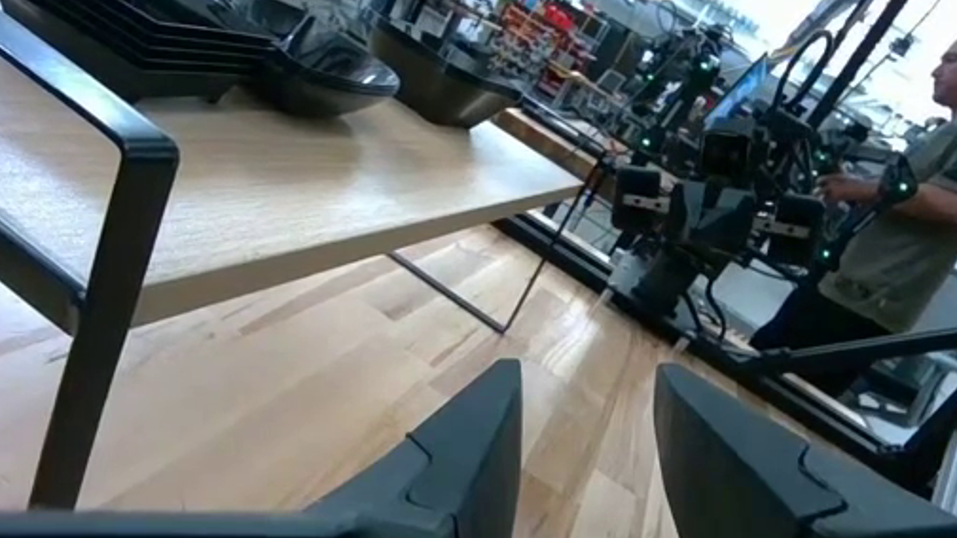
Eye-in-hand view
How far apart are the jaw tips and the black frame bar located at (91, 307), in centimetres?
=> 10.4 centimeters
